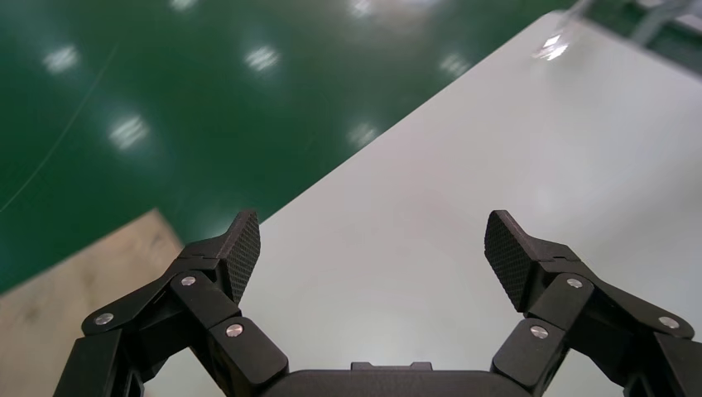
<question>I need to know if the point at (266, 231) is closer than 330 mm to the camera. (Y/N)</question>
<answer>N</answer>
